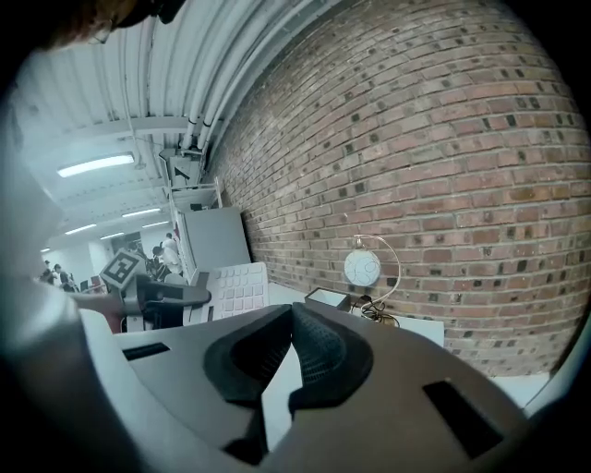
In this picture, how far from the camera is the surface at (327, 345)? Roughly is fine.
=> 0.06 meters
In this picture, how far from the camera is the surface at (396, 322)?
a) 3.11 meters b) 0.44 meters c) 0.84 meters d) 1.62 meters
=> b
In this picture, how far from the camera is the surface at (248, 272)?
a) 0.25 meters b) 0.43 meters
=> a
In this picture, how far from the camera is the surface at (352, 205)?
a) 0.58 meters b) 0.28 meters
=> a
